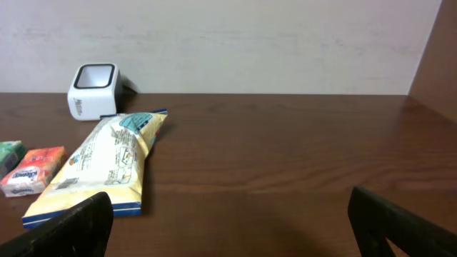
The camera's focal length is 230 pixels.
Would shifting the green packet at x=13, y=150 a little to the left in the picture bring it closer to the white printed packet at x=103, y=167 there?

no

Moving a pointer leftward across the image, is the white printed packet at x=103, y=167 reached after the green packet at x=13, y=150?

no

